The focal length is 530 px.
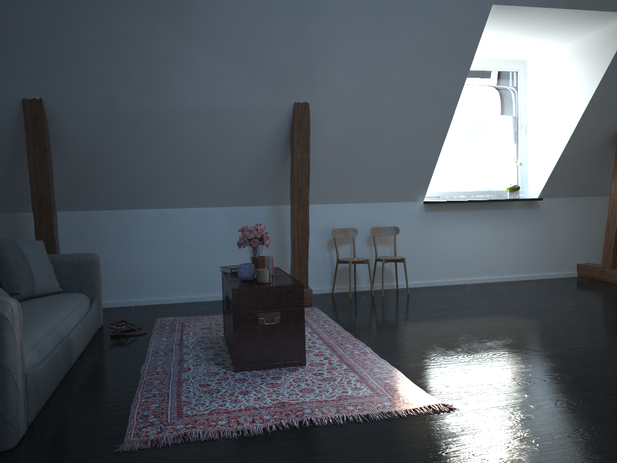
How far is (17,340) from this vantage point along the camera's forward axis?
223cm

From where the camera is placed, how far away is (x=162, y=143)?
4798 millimetres

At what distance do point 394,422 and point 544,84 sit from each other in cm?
502

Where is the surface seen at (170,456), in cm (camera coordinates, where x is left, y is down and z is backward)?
(53, 87, -207)

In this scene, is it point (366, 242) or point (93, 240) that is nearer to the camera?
point (93, 240)

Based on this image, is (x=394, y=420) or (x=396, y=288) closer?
(x=394, y=420)

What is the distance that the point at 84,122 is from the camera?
4.52 m

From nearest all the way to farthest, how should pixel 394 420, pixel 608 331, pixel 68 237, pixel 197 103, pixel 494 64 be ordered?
1. pixel 394 420
2. pixel 608 331
3. pixel 197 103
4. pixel 68 237
5. pixel 494 64

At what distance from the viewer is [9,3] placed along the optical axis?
379 centimetres

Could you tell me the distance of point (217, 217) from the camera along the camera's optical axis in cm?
544

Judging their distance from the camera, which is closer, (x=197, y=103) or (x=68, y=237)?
(x=197, y=103)

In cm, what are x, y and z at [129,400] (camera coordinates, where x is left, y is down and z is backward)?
(90, 85, -269)

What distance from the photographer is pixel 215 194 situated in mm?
5313

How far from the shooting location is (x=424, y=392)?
2671 millimetres

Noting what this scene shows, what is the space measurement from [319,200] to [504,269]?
2.35 meters

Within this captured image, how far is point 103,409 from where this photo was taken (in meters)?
2.58

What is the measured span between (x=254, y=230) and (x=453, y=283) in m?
3.16

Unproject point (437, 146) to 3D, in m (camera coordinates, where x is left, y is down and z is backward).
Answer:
(-1.31, -0.86, -5.43)

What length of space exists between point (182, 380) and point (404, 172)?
3.44 metres

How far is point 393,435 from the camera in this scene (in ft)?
7.23

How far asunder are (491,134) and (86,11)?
20.1 metres

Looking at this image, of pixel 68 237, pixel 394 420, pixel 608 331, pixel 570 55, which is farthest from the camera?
pixel 570 55

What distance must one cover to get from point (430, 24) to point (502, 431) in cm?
345
